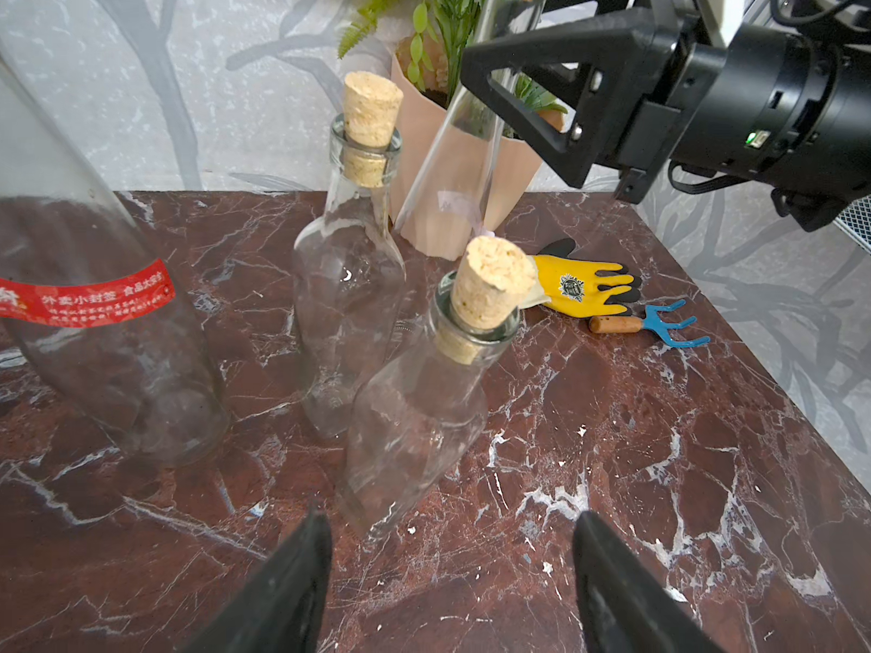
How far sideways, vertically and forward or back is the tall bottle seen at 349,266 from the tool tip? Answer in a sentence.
Relative to the gripper's fingertips, the tall bottle seen at 349,266 is positioned 5.1cm to the left, 2.9cm up and 11.7cm forward.

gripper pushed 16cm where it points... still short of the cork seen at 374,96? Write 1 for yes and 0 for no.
0

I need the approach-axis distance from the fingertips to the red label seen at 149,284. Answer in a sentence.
Moving straight along its axis, the tool tip reaches the level of the red label seen at 149,284 after 9.9cm.

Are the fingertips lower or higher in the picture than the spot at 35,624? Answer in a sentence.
In the picture, the fingertips appear higher than the spot at 35,624.

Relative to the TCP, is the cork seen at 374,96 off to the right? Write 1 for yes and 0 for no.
0

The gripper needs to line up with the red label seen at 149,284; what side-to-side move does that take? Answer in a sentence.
To line the gripper up with the red label seen at 149,284, it needs to move 14.1cm to the left.

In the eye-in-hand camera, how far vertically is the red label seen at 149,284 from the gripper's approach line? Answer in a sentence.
The vertical component of the red label seen at 149,284's offset from the gripper axis, in the wrist image, is 2.6cm up.

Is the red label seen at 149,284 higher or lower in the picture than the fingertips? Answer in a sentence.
The red label seen at 149,284 is higher in the picture.

